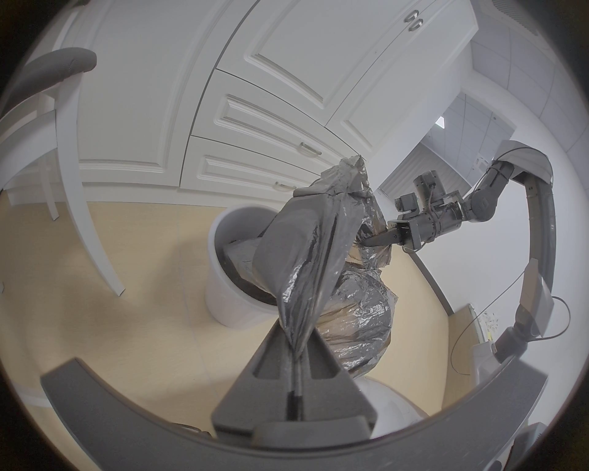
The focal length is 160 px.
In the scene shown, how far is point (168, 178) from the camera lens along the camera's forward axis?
15.64 inches

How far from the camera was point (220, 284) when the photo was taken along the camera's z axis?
0.711 ft

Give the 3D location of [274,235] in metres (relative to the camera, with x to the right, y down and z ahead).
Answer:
(-0.012, 0.000, 0.097)

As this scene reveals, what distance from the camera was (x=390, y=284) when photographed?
102.2 centimetres

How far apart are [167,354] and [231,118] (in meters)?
0.594

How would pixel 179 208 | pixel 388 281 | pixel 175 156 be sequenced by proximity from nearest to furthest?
pixel 175 156 < pixel 179 208 < pixel 388 281

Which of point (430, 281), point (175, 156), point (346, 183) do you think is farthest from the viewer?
point (430, 281)

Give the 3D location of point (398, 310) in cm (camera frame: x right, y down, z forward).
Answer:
(67.1, 47.5, 84.9)

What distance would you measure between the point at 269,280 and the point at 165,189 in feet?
1.842

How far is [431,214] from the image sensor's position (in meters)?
0.239

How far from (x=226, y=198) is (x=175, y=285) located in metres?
0.371

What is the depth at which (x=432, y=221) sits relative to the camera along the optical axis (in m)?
0.237

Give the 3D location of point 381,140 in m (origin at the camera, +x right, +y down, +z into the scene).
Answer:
(0.443, -0.486, 0.669)

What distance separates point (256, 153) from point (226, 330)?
1.736 feet

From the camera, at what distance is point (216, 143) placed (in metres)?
0.393

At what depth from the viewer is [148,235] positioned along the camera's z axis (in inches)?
14.45

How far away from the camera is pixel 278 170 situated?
582 millimetres

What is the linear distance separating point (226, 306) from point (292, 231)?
241 millimetres

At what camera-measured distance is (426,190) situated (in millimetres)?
244

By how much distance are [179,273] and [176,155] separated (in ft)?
1.094

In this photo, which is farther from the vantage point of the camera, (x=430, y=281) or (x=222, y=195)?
(x=430, y=281)

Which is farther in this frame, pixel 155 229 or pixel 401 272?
pixel 401 272
